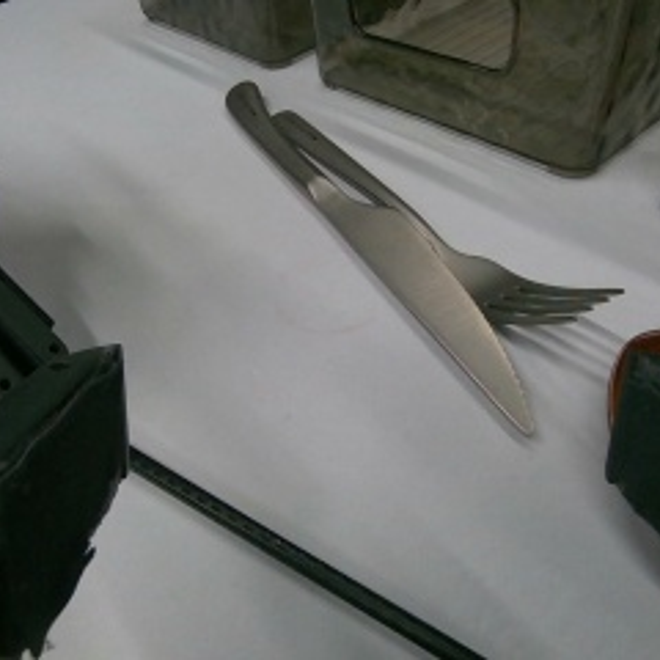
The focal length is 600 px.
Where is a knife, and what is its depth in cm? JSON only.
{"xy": [400, 254], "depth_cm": 19.8}
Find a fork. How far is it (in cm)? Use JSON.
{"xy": [521, 301], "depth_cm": 17.8}
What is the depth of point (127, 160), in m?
0.280
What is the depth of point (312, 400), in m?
0.170
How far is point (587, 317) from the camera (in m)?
0.174
